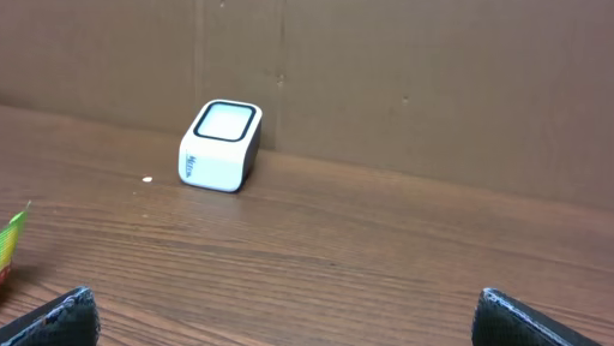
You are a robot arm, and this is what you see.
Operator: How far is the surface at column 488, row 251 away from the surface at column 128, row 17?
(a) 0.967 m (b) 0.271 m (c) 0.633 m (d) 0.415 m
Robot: (c)
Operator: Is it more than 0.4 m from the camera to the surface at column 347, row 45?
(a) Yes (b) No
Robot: (a)
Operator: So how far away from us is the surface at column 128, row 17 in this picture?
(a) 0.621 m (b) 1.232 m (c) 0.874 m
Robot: (a)
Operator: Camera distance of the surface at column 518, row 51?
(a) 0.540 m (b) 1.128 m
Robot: (a)
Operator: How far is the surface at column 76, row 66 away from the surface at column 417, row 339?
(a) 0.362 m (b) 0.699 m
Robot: (b)
